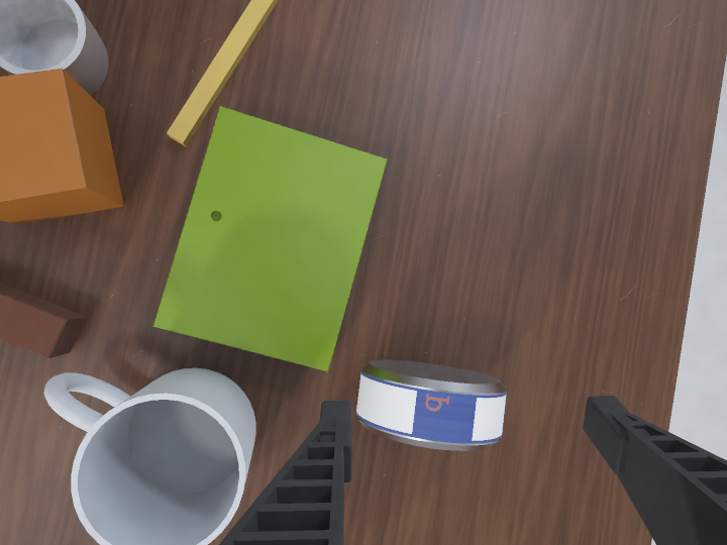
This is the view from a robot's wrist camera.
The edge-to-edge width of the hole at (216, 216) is 0.6 cm.
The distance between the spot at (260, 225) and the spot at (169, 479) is 16.7 cm.
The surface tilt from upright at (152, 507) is 0°.
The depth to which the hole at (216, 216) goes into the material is 0.3 cm.
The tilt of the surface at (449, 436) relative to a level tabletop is 1°.
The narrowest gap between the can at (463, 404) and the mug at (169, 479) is 6.1 cm.
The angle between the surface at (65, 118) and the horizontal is 1°.
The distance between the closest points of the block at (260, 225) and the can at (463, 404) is 1.9 cm.
